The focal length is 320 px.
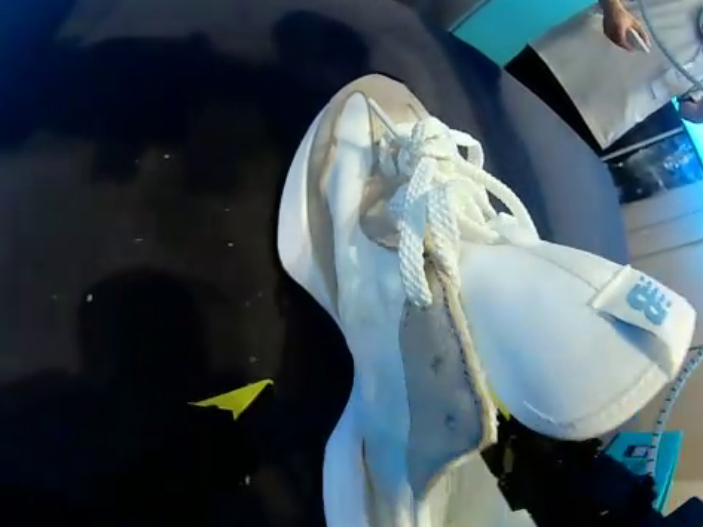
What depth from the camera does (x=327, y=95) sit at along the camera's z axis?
209mm

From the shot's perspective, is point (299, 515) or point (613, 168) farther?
point (613, 168)

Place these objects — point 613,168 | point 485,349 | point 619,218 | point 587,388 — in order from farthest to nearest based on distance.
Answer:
1. point 613,168
2. point 619,218
3. point 485,349
4. point 587,388

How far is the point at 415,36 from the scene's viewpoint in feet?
0.96

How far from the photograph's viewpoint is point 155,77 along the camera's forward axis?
0.489ft

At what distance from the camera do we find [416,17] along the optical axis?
0.31 m

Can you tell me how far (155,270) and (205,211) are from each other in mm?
41

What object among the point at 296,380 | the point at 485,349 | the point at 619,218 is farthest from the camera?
the point at 619,218

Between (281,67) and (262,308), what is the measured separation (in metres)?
0.17

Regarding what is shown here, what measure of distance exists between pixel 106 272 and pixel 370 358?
0.439 ft

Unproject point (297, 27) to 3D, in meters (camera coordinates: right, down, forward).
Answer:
(-0.050, -0.203, 0.212)

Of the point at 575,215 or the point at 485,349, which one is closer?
the point at 485,349

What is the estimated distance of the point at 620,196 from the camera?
4.760ft

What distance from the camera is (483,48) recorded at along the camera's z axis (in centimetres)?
185.3

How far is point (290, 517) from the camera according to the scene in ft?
0.43

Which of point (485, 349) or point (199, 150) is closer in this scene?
point (485, 349)

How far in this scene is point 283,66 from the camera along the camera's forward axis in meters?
0.20

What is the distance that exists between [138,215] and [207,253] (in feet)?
0.14

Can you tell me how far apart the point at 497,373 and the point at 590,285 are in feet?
0.10

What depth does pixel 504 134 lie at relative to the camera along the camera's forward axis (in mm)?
325

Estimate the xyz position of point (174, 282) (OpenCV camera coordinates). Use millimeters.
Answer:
(-88, 9, 139)

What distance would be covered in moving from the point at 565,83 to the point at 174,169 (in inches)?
34.56

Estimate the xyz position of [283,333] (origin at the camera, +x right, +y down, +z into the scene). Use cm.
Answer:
(-3.6, 3.6, 16.0)
